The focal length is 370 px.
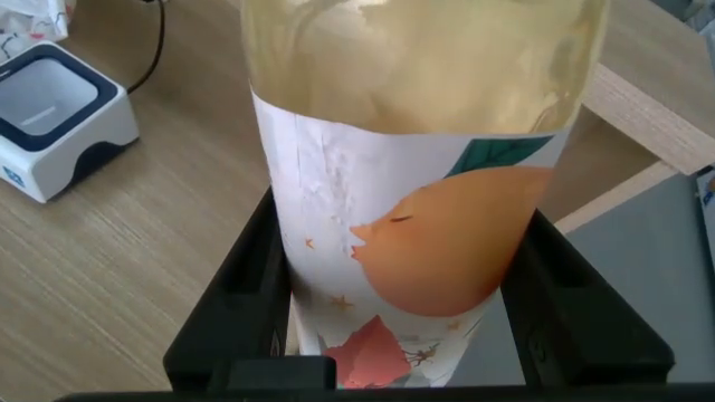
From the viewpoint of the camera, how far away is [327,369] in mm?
62

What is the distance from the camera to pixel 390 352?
99mm

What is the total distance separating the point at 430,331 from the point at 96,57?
0.507m

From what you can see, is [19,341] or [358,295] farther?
[19,341]

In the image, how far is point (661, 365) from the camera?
2.49 inches

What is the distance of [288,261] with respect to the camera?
0.092 meters

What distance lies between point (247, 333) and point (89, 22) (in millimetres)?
549

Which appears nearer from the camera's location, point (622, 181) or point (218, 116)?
point (622, 181)

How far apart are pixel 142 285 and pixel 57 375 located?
81 millimetres

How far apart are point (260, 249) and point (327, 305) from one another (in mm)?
22

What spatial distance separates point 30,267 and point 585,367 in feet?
1.250

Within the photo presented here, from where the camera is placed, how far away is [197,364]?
66 millimetres

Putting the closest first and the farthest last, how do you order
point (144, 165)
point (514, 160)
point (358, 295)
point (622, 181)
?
point (514, 160)
point (358, 295)
point (622, 181)
point (144, 165)

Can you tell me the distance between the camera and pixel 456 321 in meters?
0.093

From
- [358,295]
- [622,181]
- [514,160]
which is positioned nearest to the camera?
[514,160]

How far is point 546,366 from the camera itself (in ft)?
0.254

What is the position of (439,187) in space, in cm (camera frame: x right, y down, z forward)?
(1.4, -0.2, 6.3)

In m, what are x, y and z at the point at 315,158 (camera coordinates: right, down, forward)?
(-0.007, -0.007, 0.063)

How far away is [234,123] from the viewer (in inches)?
17.53

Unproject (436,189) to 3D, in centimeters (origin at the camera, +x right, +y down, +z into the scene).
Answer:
(1.4, -0.2, 6.4)

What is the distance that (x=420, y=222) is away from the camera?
2.68 inches

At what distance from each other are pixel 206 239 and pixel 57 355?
0.139 meters

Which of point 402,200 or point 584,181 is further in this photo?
point 584,181
